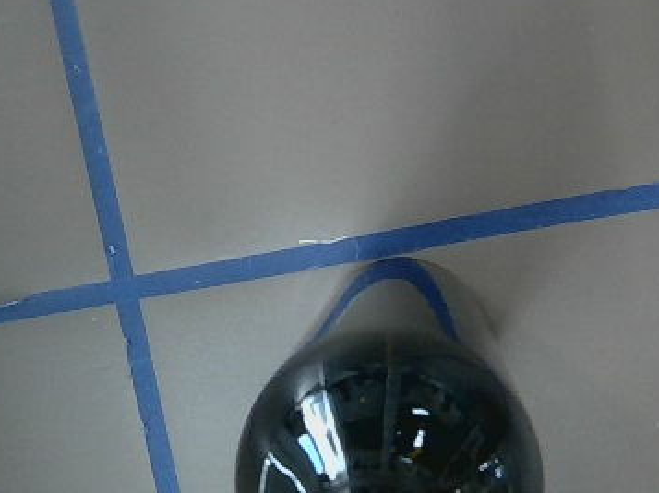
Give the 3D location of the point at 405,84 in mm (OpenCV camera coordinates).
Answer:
(29, -63, 333)

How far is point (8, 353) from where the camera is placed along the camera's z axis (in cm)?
36.6

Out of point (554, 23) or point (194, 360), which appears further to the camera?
point (194, 360)

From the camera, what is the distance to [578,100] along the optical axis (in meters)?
0.326

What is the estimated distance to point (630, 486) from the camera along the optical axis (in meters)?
0.343

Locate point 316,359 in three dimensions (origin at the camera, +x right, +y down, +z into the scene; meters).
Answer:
(-0.003, 0.026, 0.197)

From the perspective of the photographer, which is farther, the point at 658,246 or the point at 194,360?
the point at 194,360

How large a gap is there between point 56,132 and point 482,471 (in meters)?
0.242

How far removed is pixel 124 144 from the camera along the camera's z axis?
34.8 centimetres

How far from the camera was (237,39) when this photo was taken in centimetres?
33.8

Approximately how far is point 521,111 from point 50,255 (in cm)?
20.0

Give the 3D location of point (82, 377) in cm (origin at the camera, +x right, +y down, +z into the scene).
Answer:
(-10.5, 5.6, 36.3)

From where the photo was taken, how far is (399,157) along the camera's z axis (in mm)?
337

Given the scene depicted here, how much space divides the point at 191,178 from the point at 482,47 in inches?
4.96

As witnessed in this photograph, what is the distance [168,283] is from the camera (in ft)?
1.160

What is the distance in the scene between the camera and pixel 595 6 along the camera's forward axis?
321 mm

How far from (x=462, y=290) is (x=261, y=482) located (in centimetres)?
16.4

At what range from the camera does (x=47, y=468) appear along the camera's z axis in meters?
0.371

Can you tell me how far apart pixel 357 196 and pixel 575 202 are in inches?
3.34
